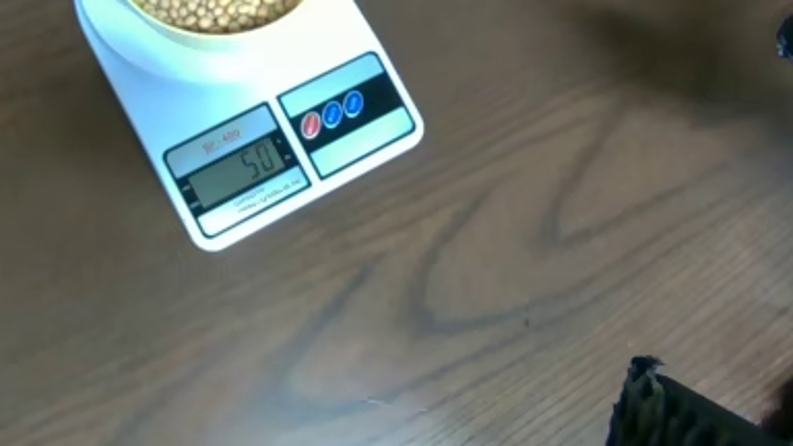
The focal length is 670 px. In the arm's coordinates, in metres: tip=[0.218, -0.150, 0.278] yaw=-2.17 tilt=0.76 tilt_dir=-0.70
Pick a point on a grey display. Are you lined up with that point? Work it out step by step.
Grey display: at (238, 168)
Where the gripper would land if it went straight down: (245, 388)
Gap right in the picture ≈ -0.009 m
Gap up in the picture ≈ 0.118 m
Picture right, in the arm's axes = (cos(yaw), sin(yaw)) = (cos(-2.17), sin(-2.17)) = (-0.564, -0.826)
Picture up, in the arm's axes = (-sin(yaw), cos(yaw)) = (0.826, -0.564)
Move = gap right × picture right + gap up × picture up = -0.009 × (-0.564, -0.826) + 0.118 × (0.826, -0.564) = (0.103, -0.059) m
New position = tip + move = (0.218, -0.150) + (0.103, -0.059) = (0.321, -0.209) m
Distance to move = √(0.103² + (-0.059)²) = 0.119 m
Lined up (within 0.02 m)? 0.119 ≥ 0.02, so no
